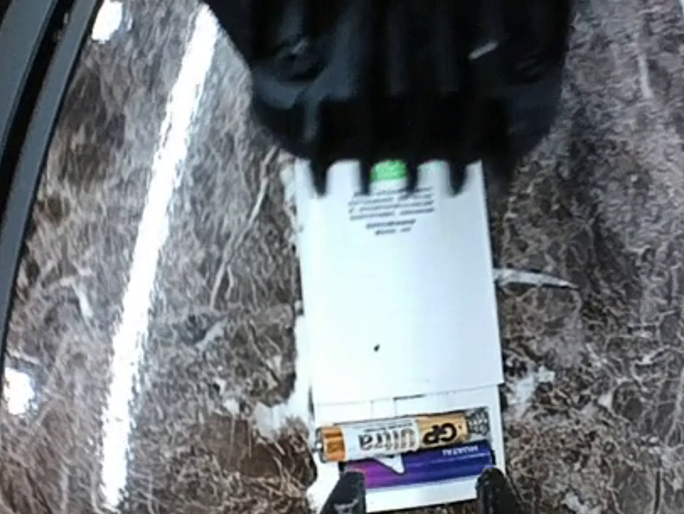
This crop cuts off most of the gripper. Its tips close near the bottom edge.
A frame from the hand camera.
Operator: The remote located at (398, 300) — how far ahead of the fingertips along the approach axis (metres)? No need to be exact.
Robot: 0.07
